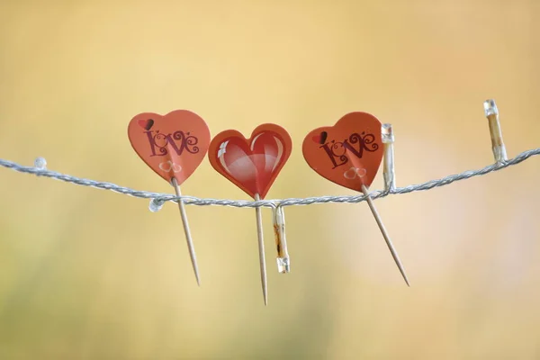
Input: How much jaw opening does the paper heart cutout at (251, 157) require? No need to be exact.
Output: 3 centimetres
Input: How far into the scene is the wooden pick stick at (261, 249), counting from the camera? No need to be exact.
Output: 26 centimetres
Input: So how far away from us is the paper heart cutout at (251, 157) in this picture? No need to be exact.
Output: 27 centimetres
